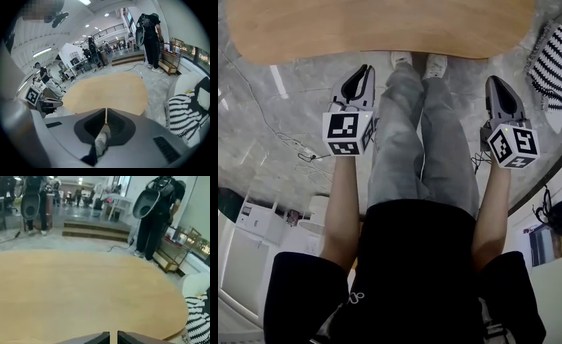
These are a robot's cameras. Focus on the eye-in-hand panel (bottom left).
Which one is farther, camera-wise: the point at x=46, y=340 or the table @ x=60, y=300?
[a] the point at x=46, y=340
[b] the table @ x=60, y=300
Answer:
b
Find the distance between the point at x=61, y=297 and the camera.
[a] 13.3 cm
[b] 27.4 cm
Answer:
b
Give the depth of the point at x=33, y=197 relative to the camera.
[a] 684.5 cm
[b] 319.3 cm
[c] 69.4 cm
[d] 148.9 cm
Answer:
d
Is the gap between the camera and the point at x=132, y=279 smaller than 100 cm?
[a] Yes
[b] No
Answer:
a
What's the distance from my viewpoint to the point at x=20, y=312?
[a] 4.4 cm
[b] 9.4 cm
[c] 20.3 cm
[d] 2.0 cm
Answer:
c
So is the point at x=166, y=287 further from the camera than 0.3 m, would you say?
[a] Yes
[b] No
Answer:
a
